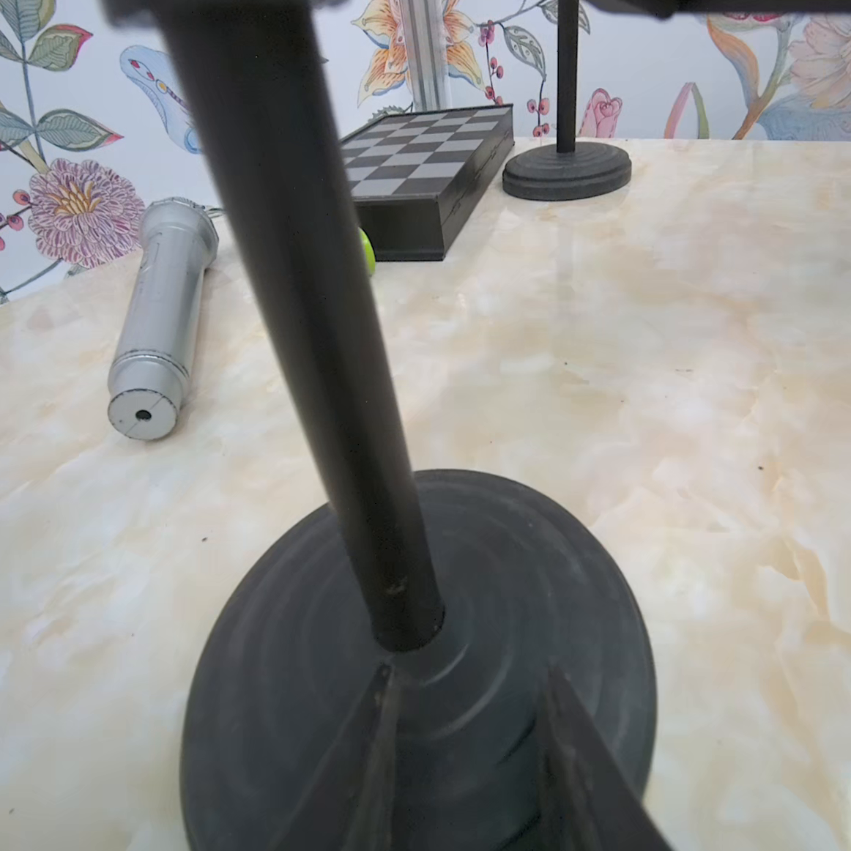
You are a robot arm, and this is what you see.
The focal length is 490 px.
> Looking down the gripper's axis, how far ahead of the tips is the stand at 562,172? [cm] A rough figure will do. Just the number.
39
> I need to center on the pole at 260,141. Shift left or right?
left
> Does the hand have to go higher or lower in its camera image to point at the stand at 562,172?
up
> What's the range from the camera to the pole at 260,141? [cm] A rough figure will do. Just the number.
5
